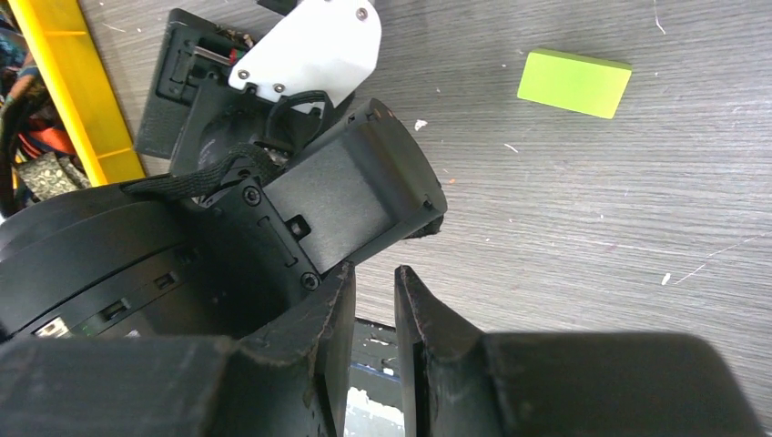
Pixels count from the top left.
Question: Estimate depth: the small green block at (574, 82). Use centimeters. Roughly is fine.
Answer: 20

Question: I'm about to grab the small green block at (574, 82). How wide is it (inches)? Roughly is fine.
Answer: 1

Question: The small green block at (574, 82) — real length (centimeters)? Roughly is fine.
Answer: 5

